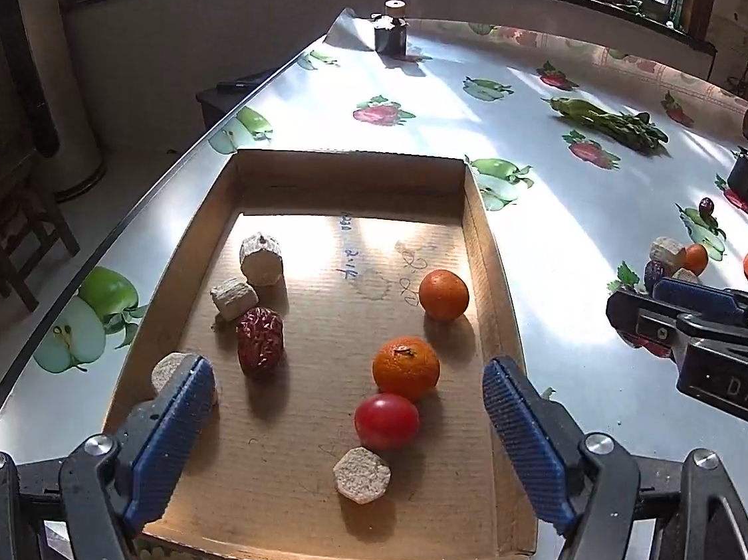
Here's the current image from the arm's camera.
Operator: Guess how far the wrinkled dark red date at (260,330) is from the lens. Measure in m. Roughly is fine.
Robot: 0.22 m.
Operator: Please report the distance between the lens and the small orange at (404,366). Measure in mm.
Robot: 202 mm.
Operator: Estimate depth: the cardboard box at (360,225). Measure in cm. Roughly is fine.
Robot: 32 cm.
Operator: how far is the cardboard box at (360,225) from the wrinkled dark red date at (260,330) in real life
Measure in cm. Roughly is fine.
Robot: 13 cm.
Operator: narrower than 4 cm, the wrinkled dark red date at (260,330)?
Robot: Yes.
